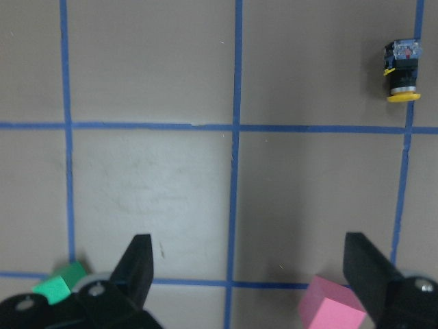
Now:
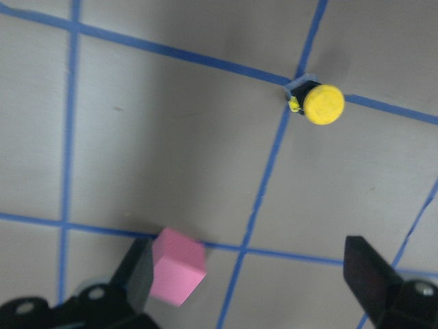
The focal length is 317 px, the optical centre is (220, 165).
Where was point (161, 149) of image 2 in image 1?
[304, 207]
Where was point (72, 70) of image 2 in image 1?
[235, 158]
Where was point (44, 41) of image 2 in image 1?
[216, 141]
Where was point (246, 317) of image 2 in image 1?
out of view
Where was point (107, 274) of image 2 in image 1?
[269, 327]
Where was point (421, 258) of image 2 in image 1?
out of view
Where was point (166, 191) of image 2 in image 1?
[312, 242]
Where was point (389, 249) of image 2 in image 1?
out of view
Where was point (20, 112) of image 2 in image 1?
[200, 194]
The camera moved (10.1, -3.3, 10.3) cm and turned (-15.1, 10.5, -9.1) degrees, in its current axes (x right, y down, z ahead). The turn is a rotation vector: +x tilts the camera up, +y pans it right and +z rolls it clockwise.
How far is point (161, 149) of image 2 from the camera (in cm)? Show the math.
Same point in image 1: (304, 207)
Lens distortion: small
Corrected for the turn = (304, 207) rotated by (15.1, -10.5, 9.1) degrees = (243, 131)
Shift in x = 243 - 161 = 82 px
Pixels from centre = 243 - 220 = 23 px
Depth = (focal length × move right - pixels from centre × move ahead) / shift = (317 × 10.1 - 23 × 10.3) / 82 = (3201.7 - 236.9) / 82 = 2964.8 / 82 = 36.2 cm
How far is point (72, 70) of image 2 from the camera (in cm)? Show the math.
Same point in image 1: (235, 158)
Lens distortion: small
Corrected for the turn = (235, 158) rotated by (15.1, -10.5, 9.1) degrees = (184, 69)
Shift in x = 184 - 72 = 112 px
Pixels from centre = 184 - 220 = -36 px
Depth = (focal length × move right - pixels from centre × move ahead) / shift = (317 × 10.1 - (-36) × 10.3) / 112 = (3201.7 - (-370.8)) / 112 = 3572.5 / 112 = 31.9 cm
